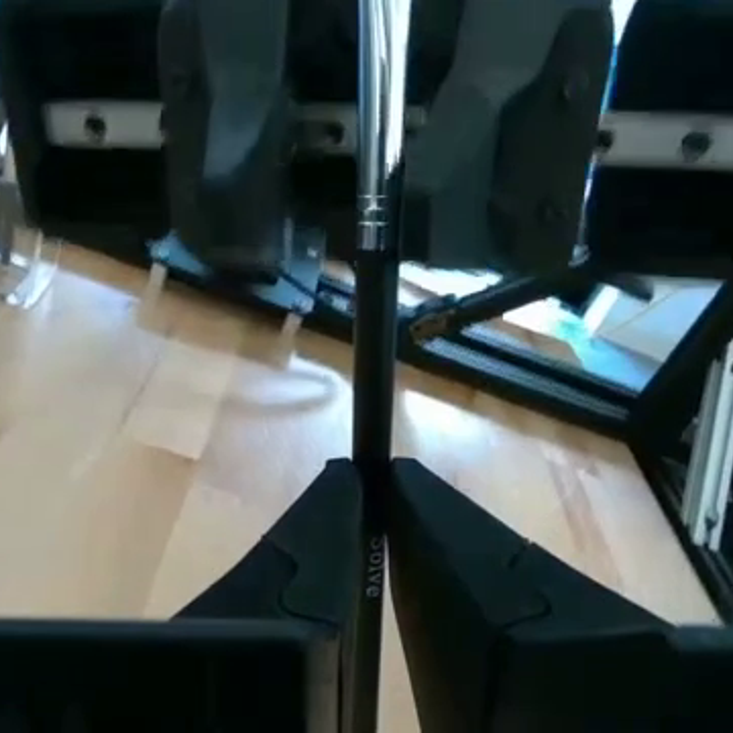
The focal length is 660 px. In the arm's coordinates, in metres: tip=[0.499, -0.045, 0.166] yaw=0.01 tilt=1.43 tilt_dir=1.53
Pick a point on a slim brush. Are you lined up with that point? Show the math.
Slim brush: pixel (367, 306)
Spot straight below the gripper: (358, 488)
Error right in the picture ~ -0.011 m
Error up in the picture ~ 0.002 m
Picture right, in the arm's axes = (cos(yaw), sin(yaw)) = (cos(0.01), sin(0.01)) = (1.000, 0.010)
Picture up, in the arm's axes = (-sin(yaw), cos(yaw)) = (-0.010, 1.000)
Move = error right * picture right + error up * picture up = -0.011 * (1.000, 0.010) + 0.002 * (-0.010, 1.000) = (-0.011, 0.002) m
Target = tip + move = (0.499, -0.045) + (-0.011, 0.002) = (0.488, -0.043) m
Length of the move = sqrt((-0.011)**2 + 0.002**2) = 0.011 m
Lined up (within 0.02 m)? 0.011 < 0.02, so yes
